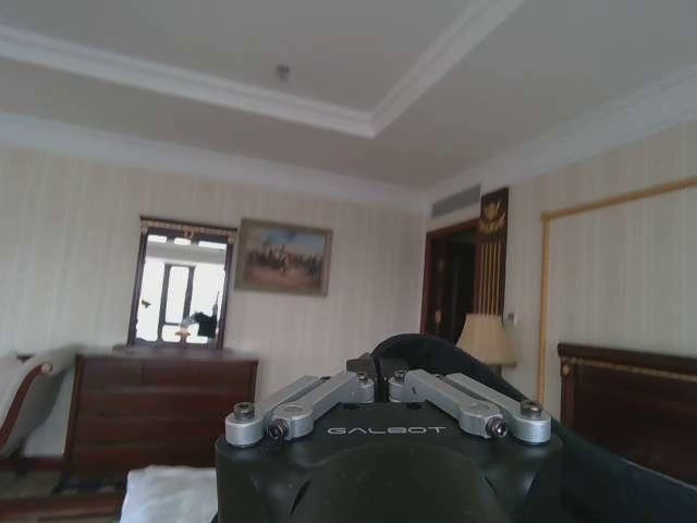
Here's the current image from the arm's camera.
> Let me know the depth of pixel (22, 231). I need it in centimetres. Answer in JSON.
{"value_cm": 308.0}
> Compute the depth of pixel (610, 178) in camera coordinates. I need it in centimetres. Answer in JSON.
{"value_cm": 232.2}
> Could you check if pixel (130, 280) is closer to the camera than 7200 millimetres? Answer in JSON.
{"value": true}
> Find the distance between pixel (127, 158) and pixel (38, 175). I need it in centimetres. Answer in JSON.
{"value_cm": 62.0}
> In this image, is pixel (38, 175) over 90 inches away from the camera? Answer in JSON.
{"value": true}
